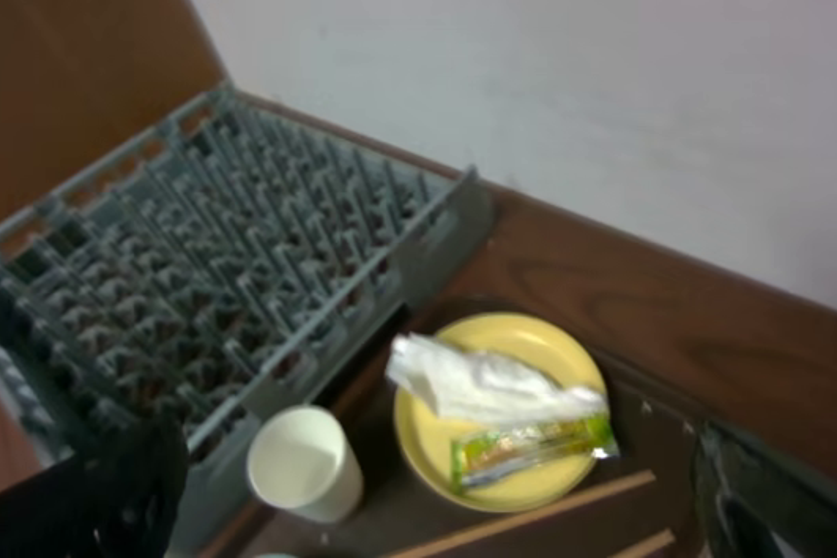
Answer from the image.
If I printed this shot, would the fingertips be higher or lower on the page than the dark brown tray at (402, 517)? higher
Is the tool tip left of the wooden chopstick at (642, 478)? yep
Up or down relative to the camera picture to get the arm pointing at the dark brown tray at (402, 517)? down
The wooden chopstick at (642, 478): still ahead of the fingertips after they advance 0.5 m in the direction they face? nope
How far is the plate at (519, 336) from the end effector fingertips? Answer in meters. approx. 0.416 m
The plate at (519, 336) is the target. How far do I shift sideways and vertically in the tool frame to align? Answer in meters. 0.083 m to the right, 0.194 m down
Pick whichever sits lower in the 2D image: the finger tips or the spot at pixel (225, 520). the spot at pixel (225, 520)
